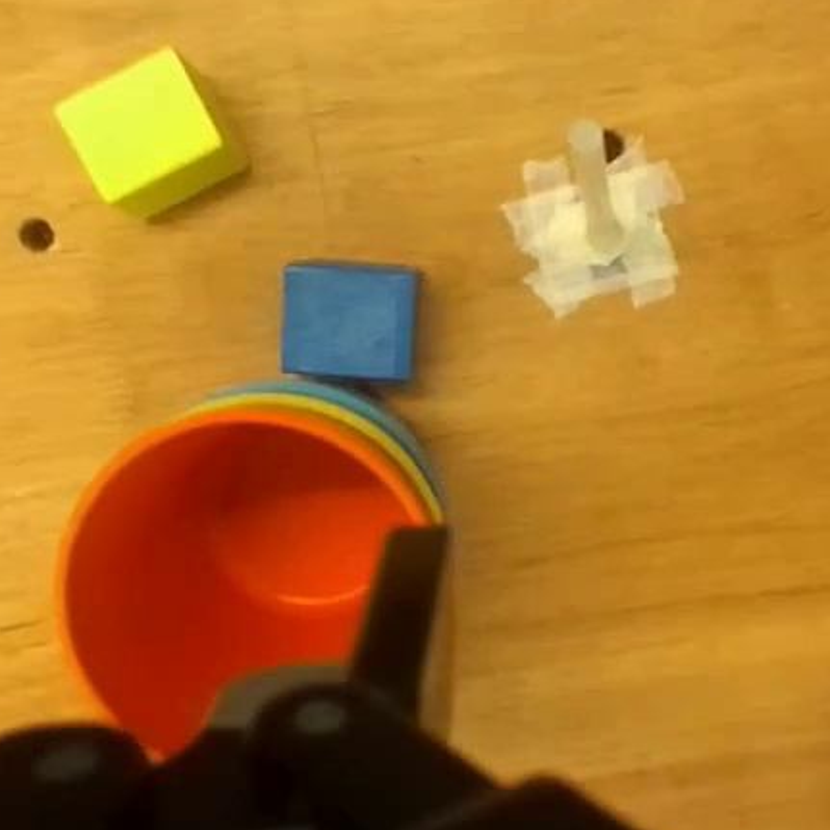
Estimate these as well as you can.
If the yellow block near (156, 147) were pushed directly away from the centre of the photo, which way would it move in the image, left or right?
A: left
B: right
A
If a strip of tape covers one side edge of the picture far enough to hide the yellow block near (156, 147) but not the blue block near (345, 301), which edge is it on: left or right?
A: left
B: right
A
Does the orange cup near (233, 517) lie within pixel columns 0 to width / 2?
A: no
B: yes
B
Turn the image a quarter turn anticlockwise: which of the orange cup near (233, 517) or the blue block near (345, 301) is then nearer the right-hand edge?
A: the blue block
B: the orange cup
B
